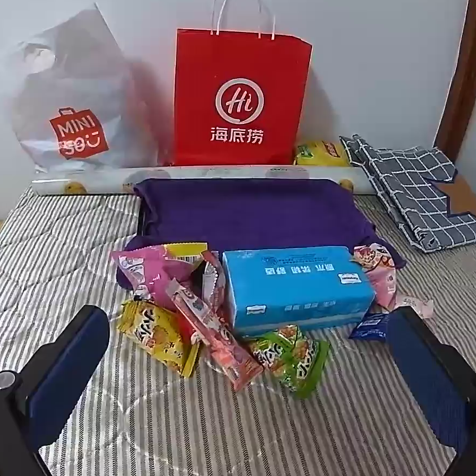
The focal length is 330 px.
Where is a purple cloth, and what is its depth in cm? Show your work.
Position in the image: (231, 215)
Endpoints: (142, 209), (372, 224)
Apparent size = √((372 − 142)² + (224 − 209)²) = 230 px
Real size ≈ 34.7 cm
Depth = focal length × real size ÷ apparent size = 330 × 34.7 ÷ 230 = 49.8 cm
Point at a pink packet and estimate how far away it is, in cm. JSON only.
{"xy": [237, 363], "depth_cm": 27.6}
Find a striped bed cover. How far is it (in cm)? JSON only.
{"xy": [156, 454], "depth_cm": 21.7}
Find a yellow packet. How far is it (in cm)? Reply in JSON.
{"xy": [144, 322], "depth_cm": 28.4}
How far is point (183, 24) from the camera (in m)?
0.551
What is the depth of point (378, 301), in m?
0.371
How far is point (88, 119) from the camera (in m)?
0.488
